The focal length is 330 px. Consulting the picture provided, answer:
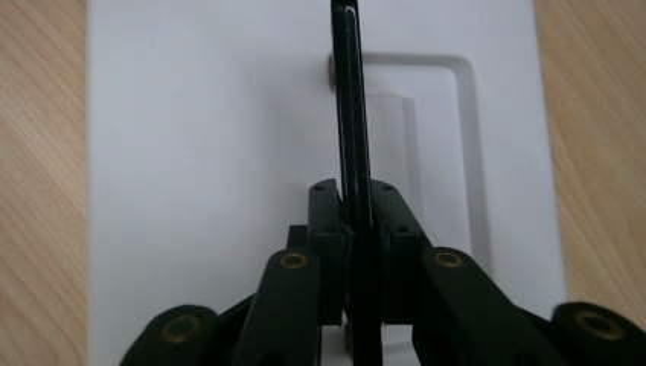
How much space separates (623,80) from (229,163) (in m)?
0.208

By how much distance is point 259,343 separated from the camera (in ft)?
0.161

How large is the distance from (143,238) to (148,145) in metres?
0.037

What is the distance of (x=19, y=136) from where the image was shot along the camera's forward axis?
128 millimetres

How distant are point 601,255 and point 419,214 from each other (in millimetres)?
99

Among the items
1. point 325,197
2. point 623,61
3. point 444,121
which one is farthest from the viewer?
point 623,61

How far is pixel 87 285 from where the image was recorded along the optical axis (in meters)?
0.127

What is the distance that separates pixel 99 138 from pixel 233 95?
5.4cm

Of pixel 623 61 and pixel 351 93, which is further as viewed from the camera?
pixel 623 61

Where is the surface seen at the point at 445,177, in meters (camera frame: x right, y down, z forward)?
(0.057, -0.002, 0.154)

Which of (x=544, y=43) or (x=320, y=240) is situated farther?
(x=544, y=43)

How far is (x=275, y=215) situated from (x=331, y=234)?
57mm

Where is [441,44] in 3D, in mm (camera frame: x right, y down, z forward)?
(56, -65, 156)

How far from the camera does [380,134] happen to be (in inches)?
5.88

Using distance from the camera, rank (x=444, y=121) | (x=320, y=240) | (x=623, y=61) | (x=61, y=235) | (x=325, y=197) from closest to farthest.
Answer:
(x=320, y=240)
(x=325, y=197)
(x=61, y=235)
(x=444, y=121)
(x=623, y=61)

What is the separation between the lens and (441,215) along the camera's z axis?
5.97 inches

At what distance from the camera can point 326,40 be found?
5.76 inches

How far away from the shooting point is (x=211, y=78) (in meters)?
0.138

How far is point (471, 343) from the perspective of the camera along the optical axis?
49 millimetres

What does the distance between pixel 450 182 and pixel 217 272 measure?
11.0cm

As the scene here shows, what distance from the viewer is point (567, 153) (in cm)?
16.6

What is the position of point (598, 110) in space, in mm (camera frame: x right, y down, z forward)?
(144, -38, 171)

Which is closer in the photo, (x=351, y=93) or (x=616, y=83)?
(x=351, y=93)
